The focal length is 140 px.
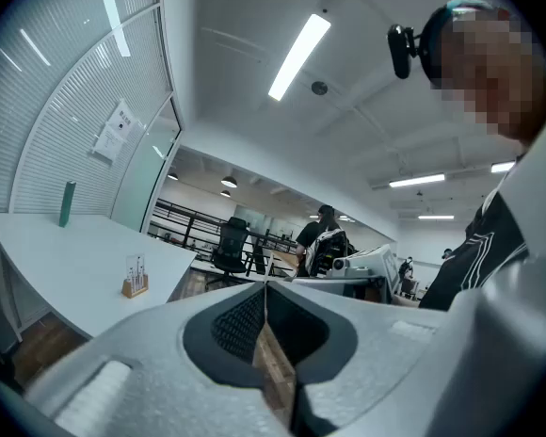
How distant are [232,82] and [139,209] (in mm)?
2759

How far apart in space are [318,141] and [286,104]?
139.4 centimetres

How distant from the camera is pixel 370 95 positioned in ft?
5.463

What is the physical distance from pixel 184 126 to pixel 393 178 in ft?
17.717

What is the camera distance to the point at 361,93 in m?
1.647

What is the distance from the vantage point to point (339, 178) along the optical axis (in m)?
3.677

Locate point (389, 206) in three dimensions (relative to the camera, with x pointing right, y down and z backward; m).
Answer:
(4.643, -0.432, -4.814)

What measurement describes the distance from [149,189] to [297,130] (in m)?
3.389

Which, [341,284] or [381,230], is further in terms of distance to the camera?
[381,230]

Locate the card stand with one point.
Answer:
[135,279]

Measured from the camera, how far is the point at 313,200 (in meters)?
3.418

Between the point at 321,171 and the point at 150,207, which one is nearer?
the point at 150,207

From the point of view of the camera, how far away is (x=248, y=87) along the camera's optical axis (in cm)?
204.9

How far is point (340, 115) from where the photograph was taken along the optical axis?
229.3cm

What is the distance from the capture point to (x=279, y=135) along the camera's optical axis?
2971 mm

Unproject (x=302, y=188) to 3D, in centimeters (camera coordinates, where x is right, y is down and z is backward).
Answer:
(68.8, -68.5, -322.1)

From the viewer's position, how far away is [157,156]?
1684 millimetres

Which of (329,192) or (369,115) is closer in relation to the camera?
(369,115)
